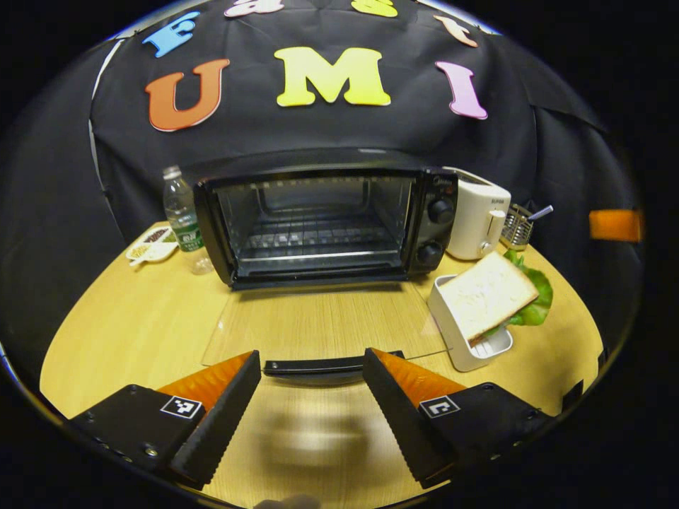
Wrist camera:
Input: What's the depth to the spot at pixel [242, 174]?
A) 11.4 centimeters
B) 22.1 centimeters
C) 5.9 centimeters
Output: B)
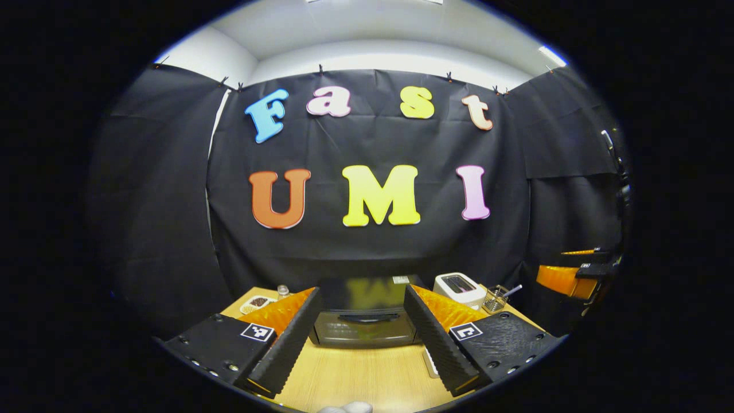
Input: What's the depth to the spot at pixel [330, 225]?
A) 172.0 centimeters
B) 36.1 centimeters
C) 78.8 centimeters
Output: C)
